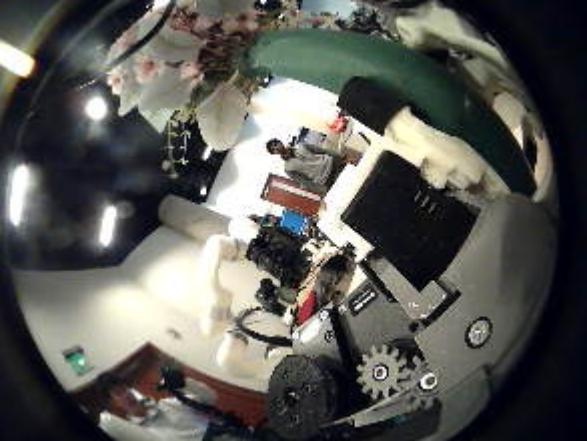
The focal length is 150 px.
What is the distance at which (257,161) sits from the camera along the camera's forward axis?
4338 millimetres

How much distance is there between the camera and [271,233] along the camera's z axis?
330 millimetres

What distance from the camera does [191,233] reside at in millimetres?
2473

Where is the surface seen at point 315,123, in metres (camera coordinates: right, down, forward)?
(0.542, -2.240, 3.110)

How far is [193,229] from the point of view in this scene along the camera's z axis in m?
2.441

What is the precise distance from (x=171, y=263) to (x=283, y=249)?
280.4 centimetres

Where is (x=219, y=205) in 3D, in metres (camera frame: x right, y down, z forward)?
(-2.125, -0.429, 4.033)

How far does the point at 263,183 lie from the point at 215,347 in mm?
3947

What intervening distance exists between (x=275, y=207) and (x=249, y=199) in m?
0.779

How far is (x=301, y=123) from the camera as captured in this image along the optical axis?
10.582 feet

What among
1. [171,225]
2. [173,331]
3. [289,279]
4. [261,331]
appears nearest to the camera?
[289,279]

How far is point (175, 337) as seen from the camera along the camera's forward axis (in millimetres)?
1187

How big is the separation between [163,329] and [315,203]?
4.369 m

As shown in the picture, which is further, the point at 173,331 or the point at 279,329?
the point at 279,329

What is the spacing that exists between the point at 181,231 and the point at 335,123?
3673 mm

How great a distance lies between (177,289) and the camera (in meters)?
1.786

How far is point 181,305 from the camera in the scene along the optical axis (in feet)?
5.333

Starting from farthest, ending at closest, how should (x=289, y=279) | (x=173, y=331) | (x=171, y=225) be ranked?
(x=171, y=225) > (x=173, y=331) > (x=289, y=279)

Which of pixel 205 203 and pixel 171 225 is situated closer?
pixel 171 225

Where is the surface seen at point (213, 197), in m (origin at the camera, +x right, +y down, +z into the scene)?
(-2.335, -0.672, 4.035)

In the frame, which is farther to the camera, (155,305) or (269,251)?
(155,305)

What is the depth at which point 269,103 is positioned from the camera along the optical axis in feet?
9.497

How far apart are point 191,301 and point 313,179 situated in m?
2.388
